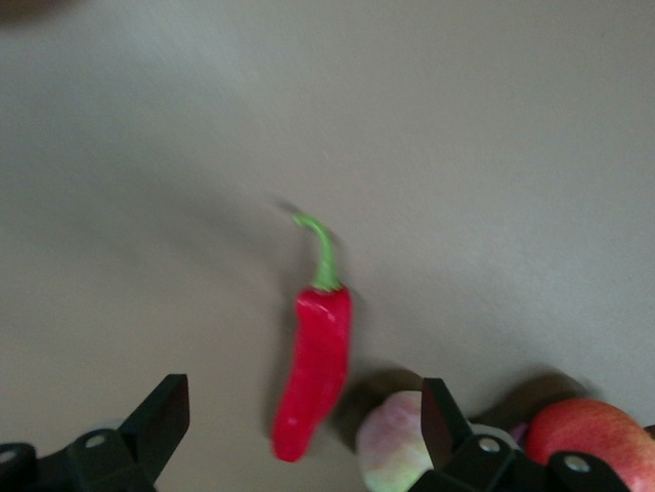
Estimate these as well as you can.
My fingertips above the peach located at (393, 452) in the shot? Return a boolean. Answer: true
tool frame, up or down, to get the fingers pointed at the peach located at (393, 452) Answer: down
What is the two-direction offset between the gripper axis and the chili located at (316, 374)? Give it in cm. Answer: 0.1 to the right, 2.3 down
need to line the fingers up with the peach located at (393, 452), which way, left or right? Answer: right
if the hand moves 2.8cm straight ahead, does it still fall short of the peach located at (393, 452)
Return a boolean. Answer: true
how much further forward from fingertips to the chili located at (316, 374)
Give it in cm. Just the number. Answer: 8.2
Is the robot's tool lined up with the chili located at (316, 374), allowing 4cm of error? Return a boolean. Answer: true
